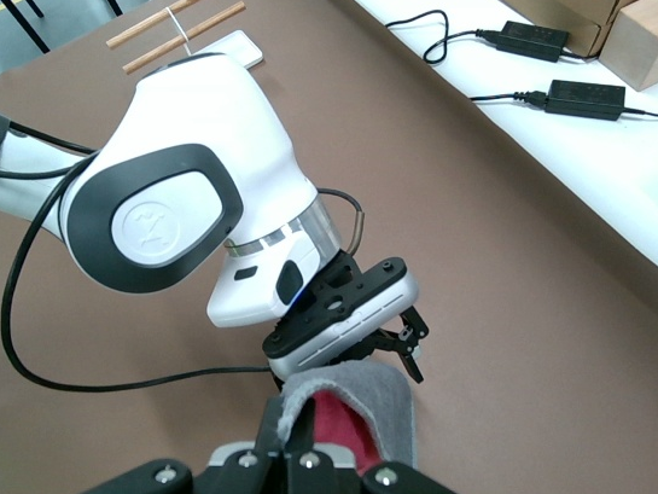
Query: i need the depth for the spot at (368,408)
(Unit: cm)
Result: Depth: 20.1 cm.
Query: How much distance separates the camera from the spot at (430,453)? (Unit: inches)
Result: I'd estimate 21.0 in.
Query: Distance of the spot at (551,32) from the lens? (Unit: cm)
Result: Approximately 81.5 cm.
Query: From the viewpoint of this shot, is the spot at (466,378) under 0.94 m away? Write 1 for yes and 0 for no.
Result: 1
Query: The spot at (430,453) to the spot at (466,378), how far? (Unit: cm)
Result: That's roughly 9.9 cm.
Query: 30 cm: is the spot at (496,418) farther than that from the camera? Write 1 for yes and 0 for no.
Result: 1
